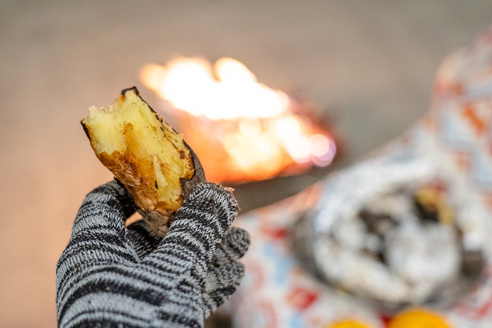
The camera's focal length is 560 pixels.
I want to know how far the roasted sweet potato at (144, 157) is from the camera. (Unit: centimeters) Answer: 40.9 centimeters.
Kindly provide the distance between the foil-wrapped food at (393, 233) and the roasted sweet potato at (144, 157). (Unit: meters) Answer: 0.373 meters.
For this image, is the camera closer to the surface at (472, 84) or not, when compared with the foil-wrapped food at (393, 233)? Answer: No.
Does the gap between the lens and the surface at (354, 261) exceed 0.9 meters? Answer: No.
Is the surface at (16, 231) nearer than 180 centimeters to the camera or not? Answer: Yes.
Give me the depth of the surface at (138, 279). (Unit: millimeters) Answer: 353 millimeters.
